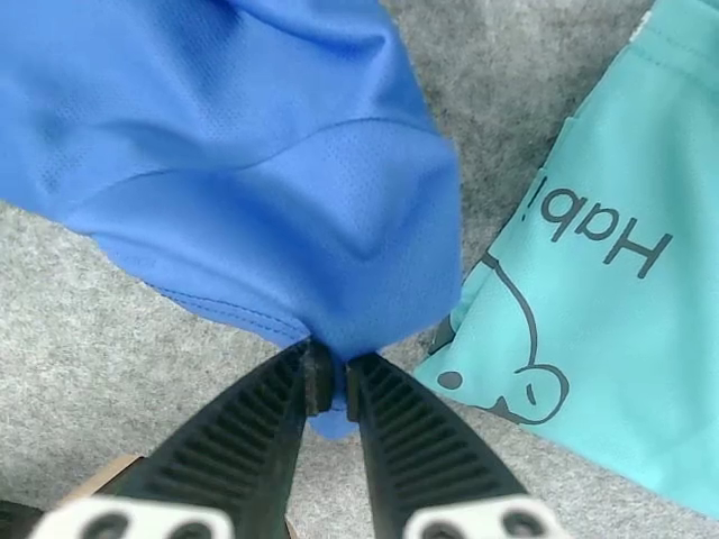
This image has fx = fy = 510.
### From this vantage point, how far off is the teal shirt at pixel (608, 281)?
around 7.4 in

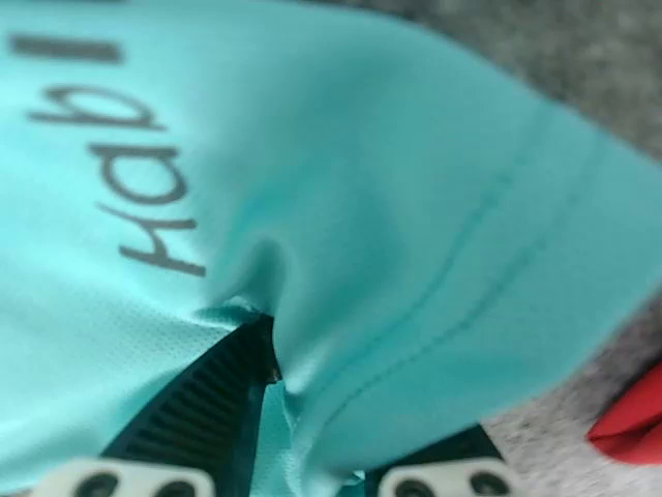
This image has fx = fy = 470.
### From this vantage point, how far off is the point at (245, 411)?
around 3.7 in

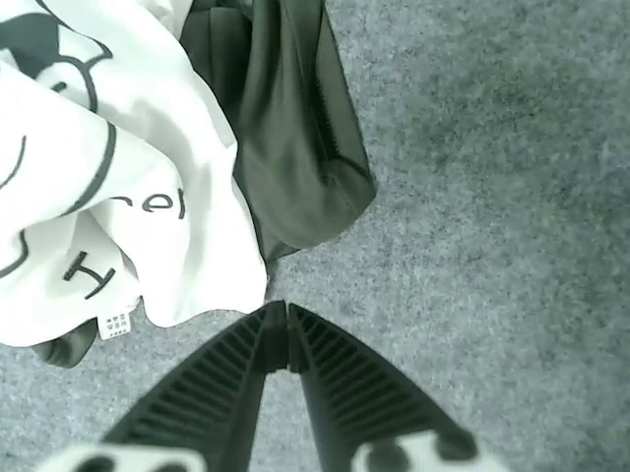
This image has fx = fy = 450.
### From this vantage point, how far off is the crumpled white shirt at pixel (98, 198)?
around 5.1 in

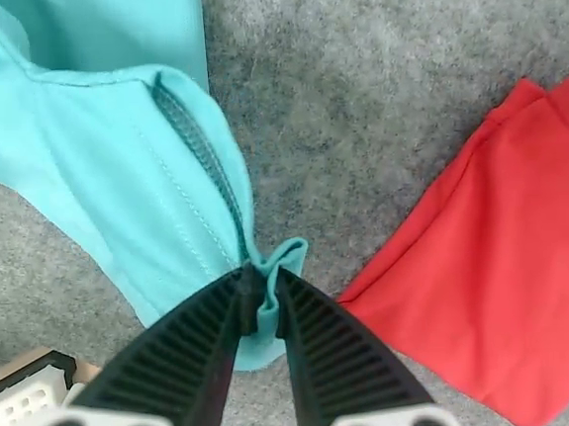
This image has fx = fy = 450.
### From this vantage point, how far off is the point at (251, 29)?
around 8.5 in

